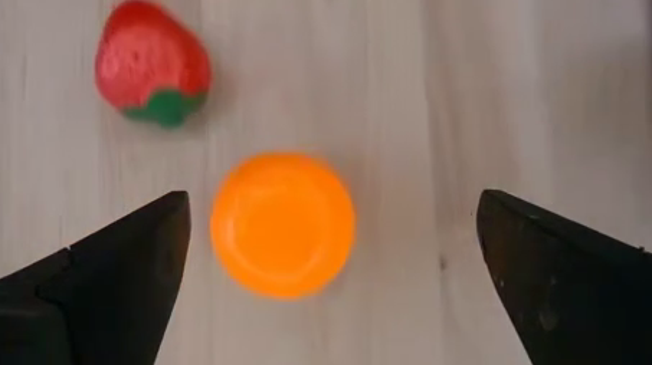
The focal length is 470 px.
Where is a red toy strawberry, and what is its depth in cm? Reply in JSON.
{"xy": [150, 63], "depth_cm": 16.2}
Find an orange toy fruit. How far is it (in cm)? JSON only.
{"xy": [282, 224], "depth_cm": 15.3}
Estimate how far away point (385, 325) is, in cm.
18.9
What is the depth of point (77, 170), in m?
0.204
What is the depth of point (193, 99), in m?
0.173
